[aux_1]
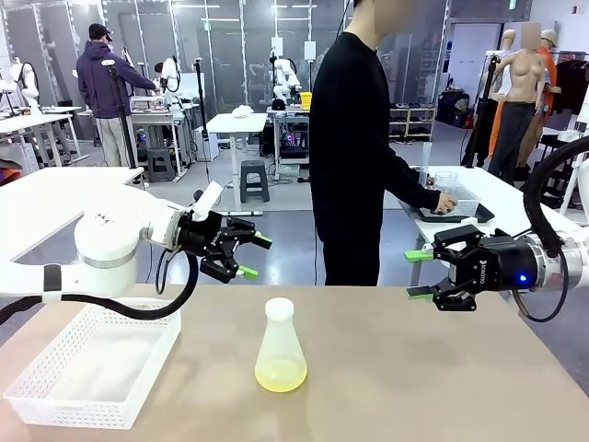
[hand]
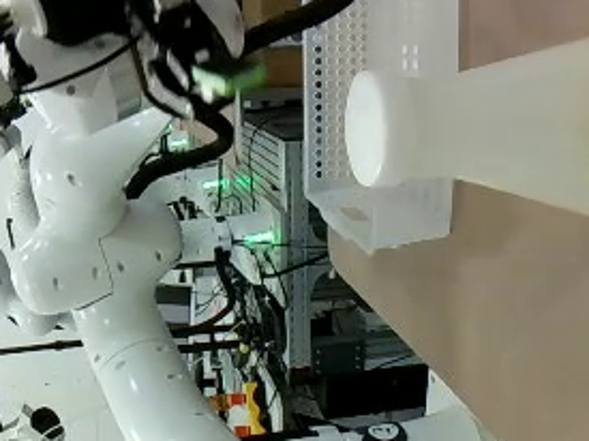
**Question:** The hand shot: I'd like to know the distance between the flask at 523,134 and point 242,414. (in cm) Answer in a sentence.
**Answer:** The 3D distance between the flask at 523,134 and point 242,414 comes to 187.3 cm.

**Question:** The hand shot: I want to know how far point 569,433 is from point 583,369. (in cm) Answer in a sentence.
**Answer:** The vector from point 569,433 to point 583,369 has a length of 4.9 cm.

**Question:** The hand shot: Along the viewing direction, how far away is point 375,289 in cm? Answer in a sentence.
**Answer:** The distance from the camera to point 375,289 is 84.9 cm.

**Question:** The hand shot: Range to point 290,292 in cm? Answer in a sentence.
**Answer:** From where the picture was taken, point 290,292 is about 194.1 cm away.

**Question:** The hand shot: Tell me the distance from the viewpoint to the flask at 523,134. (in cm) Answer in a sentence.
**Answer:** The flask at 523,134 has a depth from the camera of 33.3 cm.

